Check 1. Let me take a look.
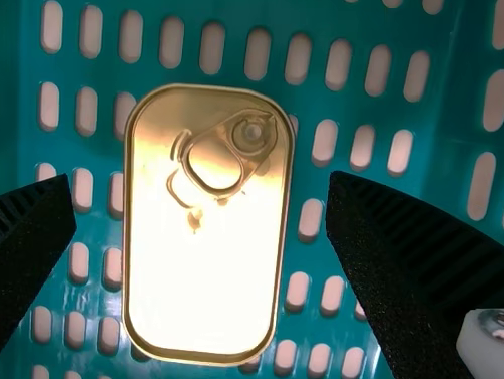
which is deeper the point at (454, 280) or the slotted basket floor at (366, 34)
the slotted basket floor at (366, 34)
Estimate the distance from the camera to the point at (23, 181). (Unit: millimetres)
180 mm
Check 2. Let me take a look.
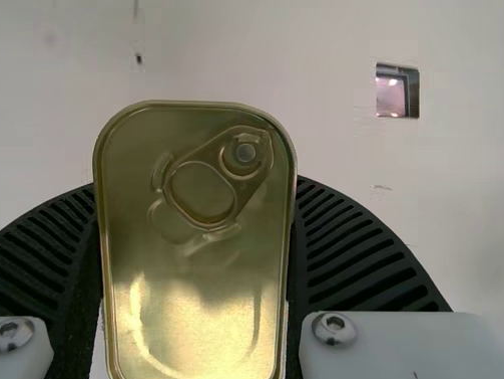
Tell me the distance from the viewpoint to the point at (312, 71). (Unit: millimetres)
344 mm
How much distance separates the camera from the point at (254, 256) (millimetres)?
109 mm
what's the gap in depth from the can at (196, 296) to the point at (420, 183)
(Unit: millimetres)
308 mm
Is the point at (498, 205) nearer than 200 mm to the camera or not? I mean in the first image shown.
yes
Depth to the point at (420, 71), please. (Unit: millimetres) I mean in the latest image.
411 mm
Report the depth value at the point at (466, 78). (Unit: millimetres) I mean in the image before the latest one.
169 mm
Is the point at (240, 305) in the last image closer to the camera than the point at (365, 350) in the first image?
yes
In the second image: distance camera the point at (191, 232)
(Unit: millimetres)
107 mm
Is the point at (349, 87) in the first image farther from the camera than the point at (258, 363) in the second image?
yes
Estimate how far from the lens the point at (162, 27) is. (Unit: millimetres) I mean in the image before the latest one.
167 mm
